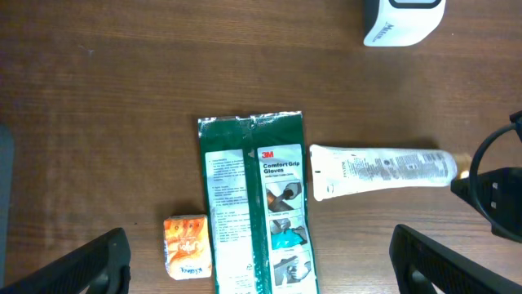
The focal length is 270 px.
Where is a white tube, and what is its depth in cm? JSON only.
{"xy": [352, 171], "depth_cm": 35.4}
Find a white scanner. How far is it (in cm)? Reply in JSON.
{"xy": [401, 20], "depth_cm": 33.8}
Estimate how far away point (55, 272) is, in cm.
6.3
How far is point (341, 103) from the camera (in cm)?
38.3
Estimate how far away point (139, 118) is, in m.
0.352
